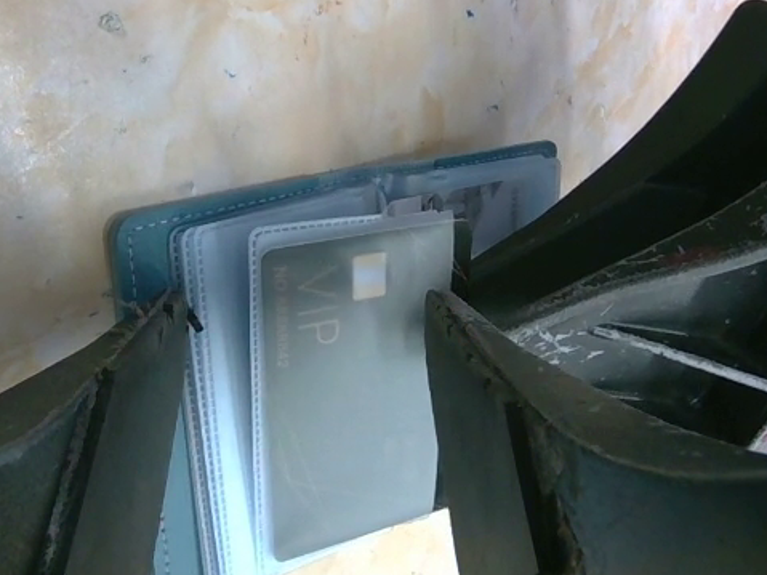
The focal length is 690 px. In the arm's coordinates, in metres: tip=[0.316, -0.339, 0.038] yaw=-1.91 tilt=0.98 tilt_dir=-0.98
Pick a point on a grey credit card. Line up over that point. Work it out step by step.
Grey credit card: pixel (349, 442)
Spot straight below the gripper: (284, 302)
Error right in the picture: about 0.021 m
Error up in the picture: about -0.040 m
Picture right, in the arm's axes = (cos(yaw), sin(yaw)) = (cos(-1.91), sin(-1.91)) = (-0.333, -0.943)
Picture up, in the arm's axes = (-sin(yaw), cos(yaw)) = (0.943, -0.333)
Move = error right * picture right + error up * picture up = 0.021 * (-0.333, -0.943) + (-0.040) * (0.943, -0.333) = (-0.045, -0.006) m
Target = tip + move = (0.316, -0.339) + (-0.045, -0.006) = (0.271, -0.345) m
Length of the move = sqrt((-0.045)^2 + (-0.006)^2) = 0.045 m
Lined up already (within 0.02 m)? 0.045 >= 0.02, so no
